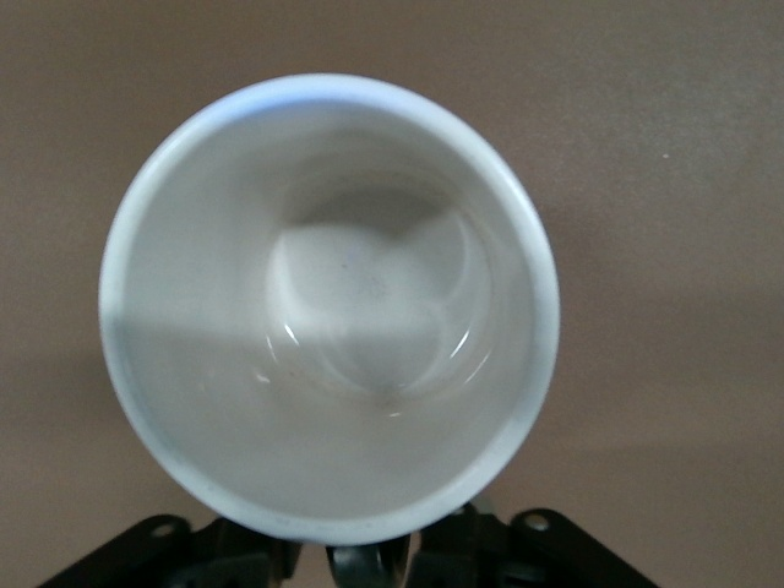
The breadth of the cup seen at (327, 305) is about 9.1 cm.
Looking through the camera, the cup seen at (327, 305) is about 16.9 cm away.
